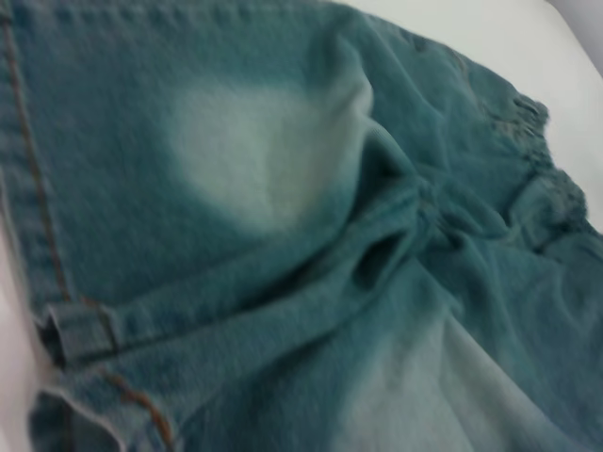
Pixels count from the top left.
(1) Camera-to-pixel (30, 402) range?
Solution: That's 18.7cm.
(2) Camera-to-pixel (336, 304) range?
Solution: That's 25.8cm.
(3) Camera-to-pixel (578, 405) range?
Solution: That's 34.5cm.
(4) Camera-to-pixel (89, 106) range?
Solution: That's 25.1cm.
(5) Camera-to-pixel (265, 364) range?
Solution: That's 22.2cm.
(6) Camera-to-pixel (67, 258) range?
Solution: That's 21.4cm.
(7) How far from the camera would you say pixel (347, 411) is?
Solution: Maybe 24.8cm.
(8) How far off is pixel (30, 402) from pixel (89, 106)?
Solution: 12.6cm
